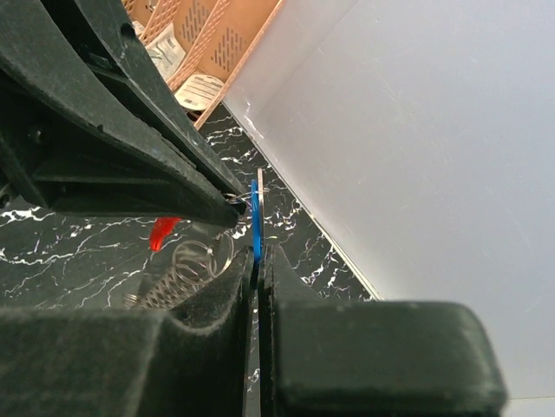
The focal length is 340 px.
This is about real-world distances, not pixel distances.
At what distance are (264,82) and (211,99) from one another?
126mm

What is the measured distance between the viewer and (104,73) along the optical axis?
11.1 cm

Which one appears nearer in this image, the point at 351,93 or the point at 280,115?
the point at 351,93

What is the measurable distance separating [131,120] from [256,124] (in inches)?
27.12

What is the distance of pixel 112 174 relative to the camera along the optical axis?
5.19 inches

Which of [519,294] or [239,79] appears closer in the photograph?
[519,294]

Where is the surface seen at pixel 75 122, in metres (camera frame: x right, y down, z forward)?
(-0.061, -0.027, 0.101)

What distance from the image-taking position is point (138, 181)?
0.134 meters

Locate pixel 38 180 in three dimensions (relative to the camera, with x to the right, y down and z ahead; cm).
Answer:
(-9.0, -1.2, 12.7)

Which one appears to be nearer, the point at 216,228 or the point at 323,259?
the point at 216,228

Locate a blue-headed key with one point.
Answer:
(254,217)

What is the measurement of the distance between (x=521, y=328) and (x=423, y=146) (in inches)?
15.06

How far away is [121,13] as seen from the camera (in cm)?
11.3

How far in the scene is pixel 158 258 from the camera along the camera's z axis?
519 mm

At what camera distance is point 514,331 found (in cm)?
63.1

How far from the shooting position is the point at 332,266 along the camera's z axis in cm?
72.1

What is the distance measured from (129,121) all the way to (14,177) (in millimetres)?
54

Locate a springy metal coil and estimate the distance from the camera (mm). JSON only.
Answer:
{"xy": [182, 274], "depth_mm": 529}

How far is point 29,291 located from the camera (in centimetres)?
41.0
